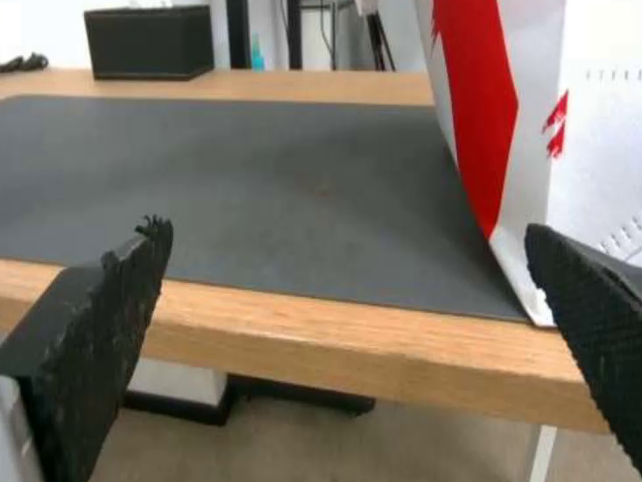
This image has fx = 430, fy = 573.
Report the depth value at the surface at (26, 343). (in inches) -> 3.1 inches
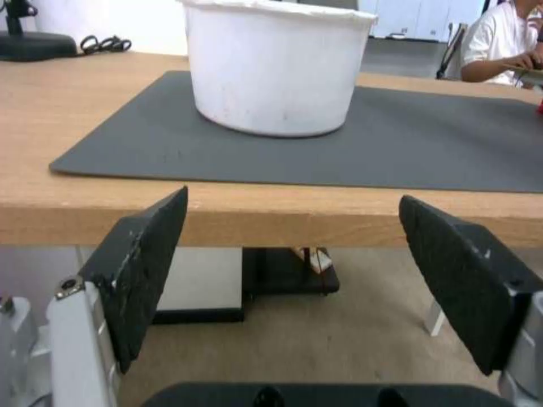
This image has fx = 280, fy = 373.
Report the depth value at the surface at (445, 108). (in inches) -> 20.4 inches
